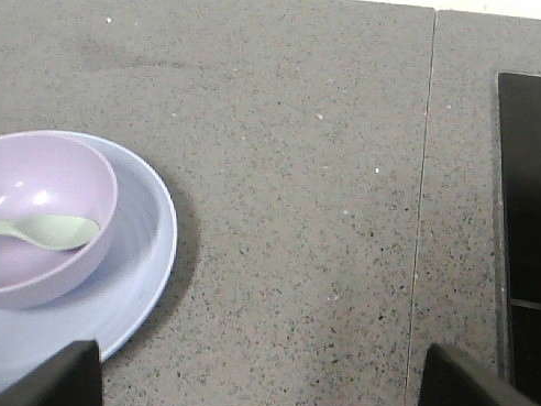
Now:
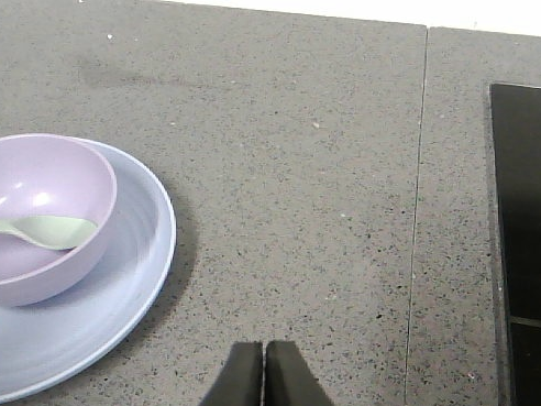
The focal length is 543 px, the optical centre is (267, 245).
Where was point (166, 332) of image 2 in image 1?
[168, 333]
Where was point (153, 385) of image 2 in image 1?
[156, 387]
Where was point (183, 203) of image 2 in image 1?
[184, 198]
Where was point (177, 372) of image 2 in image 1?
[179, 373]
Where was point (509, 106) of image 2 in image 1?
[518, 97]
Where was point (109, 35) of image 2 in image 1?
[108, 19]
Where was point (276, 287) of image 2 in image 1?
[278, 287]
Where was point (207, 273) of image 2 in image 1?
[209, 272]
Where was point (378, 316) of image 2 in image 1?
[380, 317]
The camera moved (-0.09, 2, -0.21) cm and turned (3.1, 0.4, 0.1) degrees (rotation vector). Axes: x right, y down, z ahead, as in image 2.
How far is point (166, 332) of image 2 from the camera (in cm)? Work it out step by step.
Match in image 1: (168, 333)
Lens distortion: small
Corrected for the turn = (168, 333) rotated by (-3.1, -0.4, -0.1) degrees = (163, 364)
Shift in y = 364 − 332 = 32 px
Pixels from centre = 364 − 245 = 119 px
Depth = (focal length × move down − pixels from centre × move ahead) / shift = (543 × 2 − 119 × (-0.21)) / 32 = (1086 − (-24.99)) / 32 = 1110.99 / 32 = 34.7 cm
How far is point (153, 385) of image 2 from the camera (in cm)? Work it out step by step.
Match in image 1: (156, 387)
Lens distortion: small
Corrected for the turn = (156, 387) rotated by (-3.1, -0.4, -0.1) degrees = (151, 419)
Shift in y = 419 − 385 = 34 px
Pixels from centre = 419 − 245 = 174 px
Depth = (focal length × move down − pixels from centre × move ahead) / shift = (543 × 2 − 174 × (-0.21)) / 34 = (1086 − (-36.54)) / 34 = 1122.54 / 34 = 33.0 cm
